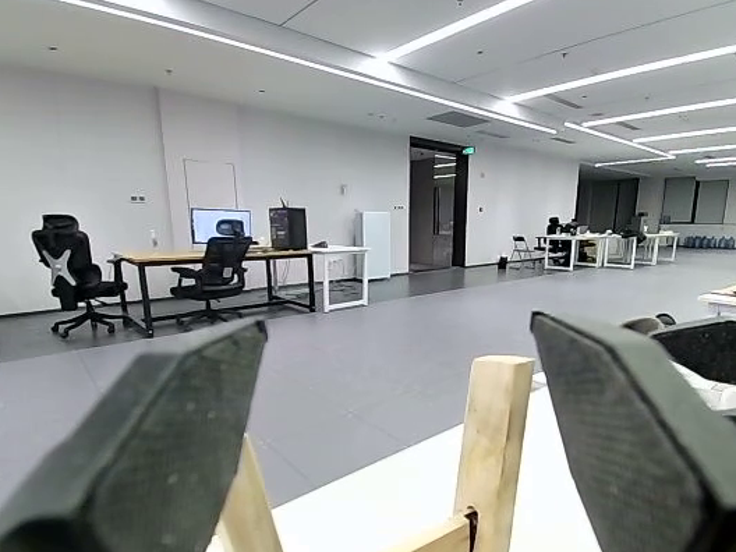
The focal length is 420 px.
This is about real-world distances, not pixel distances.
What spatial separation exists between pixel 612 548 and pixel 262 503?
11.5 cm

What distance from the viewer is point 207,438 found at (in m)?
0.07

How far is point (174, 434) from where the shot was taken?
0.06 metres

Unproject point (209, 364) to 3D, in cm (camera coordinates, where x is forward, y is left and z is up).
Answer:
(6.9, 2.6, -1.5)

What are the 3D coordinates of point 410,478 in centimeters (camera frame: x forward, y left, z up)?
(47.4, -5.0, -23.7)

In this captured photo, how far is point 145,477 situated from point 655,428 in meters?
0.07

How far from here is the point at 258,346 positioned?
0.293ft

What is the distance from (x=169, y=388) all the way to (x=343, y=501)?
1.435 ft

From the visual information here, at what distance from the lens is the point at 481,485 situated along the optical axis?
0.19 meters

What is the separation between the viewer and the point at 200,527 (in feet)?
0.21

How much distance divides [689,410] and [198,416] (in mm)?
71

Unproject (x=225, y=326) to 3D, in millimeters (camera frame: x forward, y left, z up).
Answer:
(80, 27, -10)

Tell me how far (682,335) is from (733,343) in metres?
0.02

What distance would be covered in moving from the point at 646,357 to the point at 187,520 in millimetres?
75

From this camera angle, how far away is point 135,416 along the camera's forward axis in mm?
54

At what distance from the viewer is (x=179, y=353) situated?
0.07 m

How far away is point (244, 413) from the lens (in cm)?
8.1

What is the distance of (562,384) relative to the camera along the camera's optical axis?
0.266 ft
